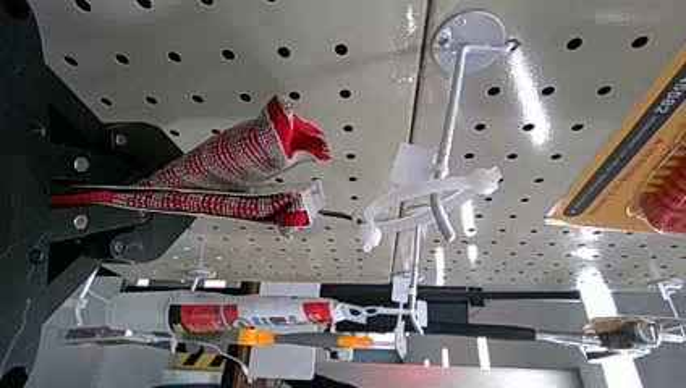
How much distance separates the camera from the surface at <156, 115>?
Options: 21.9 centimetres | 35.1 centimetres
21.9 centimetres
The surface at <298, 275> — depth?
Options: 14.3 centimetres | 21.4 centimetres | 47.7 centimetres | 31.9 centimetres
47.7 centimetres
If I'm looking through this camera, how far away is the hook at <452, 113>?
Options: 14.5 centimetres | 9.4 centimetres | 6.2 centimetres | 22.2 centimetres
14.5 centimetres
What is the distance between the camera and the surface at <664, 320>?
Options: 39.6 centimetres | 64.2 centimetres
39.6 centimetres
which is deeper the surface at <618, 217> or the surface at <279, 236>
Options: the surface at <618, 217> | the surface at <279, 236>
the surface at <279, 236>
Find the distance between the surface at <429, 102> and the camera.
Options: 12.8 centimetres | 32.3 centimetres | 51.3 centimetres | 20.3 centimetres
20.3 centimetres
